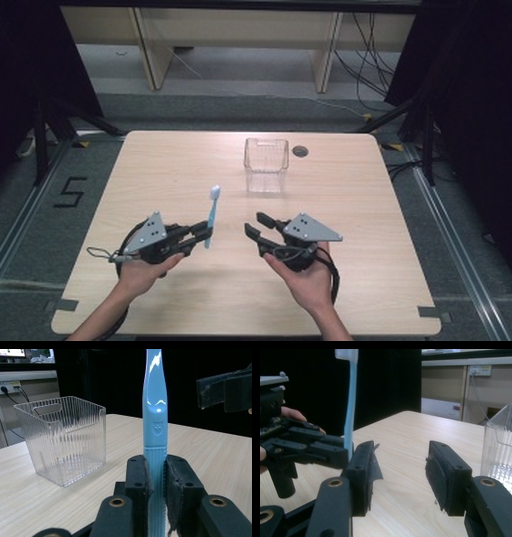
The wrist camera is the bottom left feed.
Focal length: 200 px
Does a 60 millimeters opening suffice to grasp the bin at pixel (x=62, y=439) across its width?
Answer:
No
Could you tell me how far apart the handle at pixel (x=154, y=461) and the bin at pixel (x=62, y=439) really are?
Answer:
~216 millimeters
If I'm looking through this camera, how far away is the bin at pixel (x=62, y=439)?
Answer:
~270 millimeters
